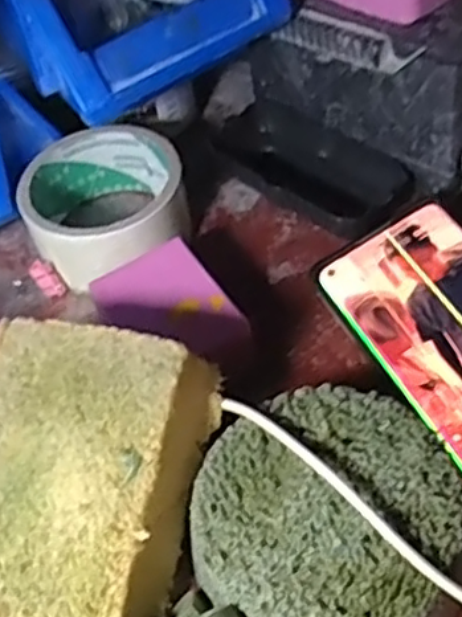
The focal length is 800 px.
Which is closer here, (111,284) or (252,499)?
(252,499)

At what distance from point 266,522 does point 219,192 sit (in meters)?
0.236

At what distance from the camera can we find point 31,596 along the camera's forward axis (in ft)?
0.938

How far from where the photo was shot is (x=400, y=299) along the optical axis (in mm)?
378

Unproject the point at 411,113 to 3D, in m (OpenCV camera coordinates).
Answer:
(0.089, -0.095, 0.407)

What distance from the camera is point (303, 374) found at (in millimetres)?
385

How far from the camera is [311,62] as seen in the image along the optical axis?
43.9 cm

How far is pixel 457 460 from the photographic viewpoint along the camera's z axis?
0.330 meters

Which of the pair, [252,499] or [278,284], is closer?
[252,499]

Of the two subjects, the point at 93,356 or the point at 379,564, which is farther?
the point at 93,356

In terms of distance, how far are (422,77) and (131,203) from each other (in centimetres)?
18.2

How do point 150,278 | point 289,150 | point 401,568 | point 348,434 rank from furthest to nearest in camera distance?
point 289,150 > point 150,278 > point 348,434 > point 401,568

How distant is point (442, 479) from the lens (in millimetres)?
292

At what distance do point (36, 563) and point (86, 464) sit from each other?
0.042 metres

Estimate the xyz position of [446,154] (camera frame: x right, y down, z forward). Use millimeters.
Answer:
(107, -75, 407)

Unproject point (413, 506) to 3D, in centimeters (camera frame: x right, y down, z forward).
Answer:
(6.7, 7.2, 28.6)

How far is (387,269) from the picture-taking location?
0.389m

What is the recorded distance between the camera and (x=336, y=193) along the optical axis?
45.6 cm

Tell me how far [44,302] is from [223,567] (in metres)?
0.208

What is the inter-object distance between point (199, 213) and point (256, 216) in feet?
0.111

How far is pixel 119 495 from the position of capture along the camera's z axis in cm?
28.8

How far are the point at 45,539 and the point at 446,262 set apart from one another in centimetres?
22.2

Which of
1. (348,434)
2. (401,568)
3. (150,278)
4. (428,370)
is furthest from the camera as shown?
(150,278)
